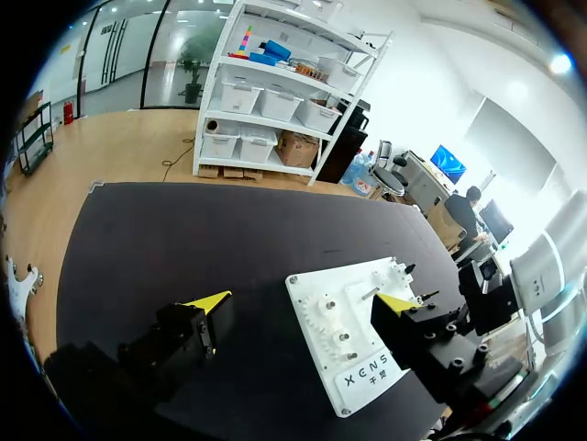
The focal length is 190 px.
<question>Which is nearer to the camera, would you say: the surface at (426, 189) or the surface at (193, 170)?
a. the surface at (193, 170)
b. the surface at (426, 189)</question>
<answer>a. the surface at (193, 170)</answer>
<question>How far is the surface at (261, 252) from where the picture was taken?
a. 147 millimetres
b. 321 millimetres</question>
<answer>b. 321 millimetres</answer>
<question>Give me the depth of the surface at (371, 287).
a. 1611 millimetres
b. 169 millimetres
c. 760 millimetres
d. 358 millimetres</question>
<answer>d. 358 millimetres</answer>
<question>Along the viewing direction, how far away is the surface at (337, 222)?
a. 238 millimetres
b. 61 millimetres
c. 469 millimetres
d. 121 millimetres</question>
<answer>c. 469 millimetres</answer>
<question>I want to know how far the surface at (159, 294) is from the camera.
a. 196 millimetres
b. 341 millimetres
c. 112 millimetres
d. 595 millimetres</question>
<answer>a. 196 millimetres</answer>
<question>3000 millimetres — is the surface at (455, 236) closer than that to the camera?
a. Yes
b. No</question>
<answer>a. Yes</answer>
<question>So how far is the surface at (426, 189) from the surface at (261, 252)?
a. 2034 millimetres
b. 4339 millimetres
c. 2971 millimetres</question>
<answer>c. 2971 millimetres</answer>
